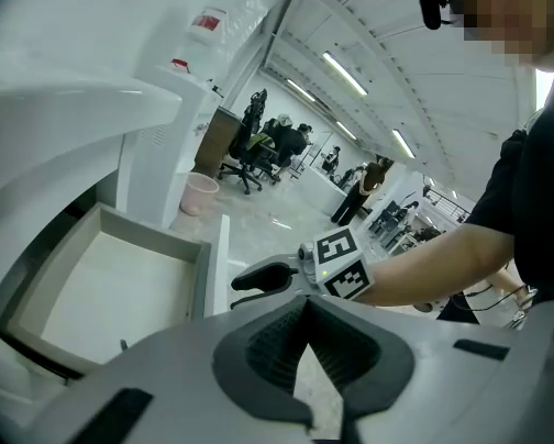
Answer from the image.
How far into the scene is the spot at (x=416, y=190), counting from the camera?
Roughly 410.3 centimetres
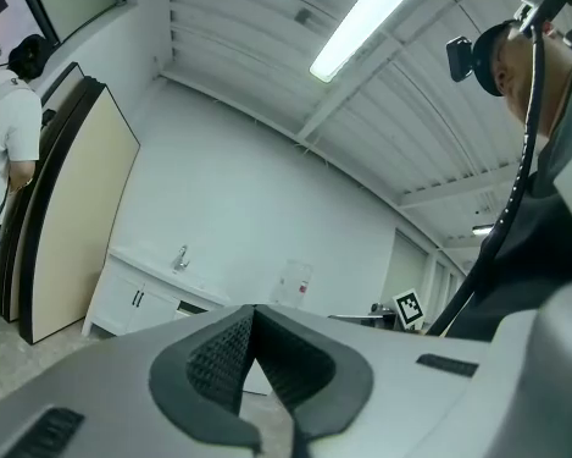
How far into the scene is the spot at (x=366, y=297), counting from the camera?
Roughly 268.4 centimetres
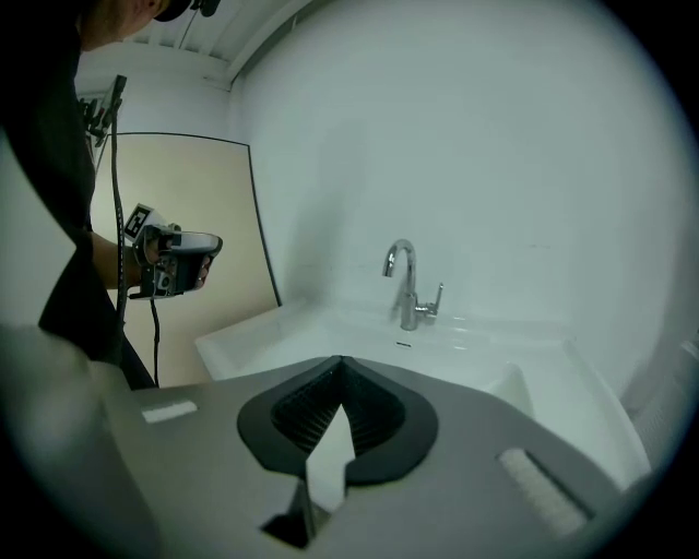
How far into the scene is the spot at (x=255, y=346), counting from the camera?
Roughly 42.1 centimetres
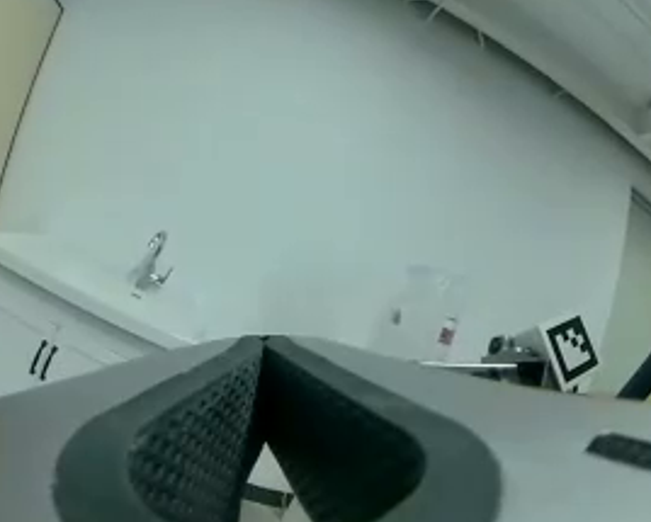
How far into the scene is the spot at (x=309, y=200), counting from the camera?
Roughly 170.9 centimetres
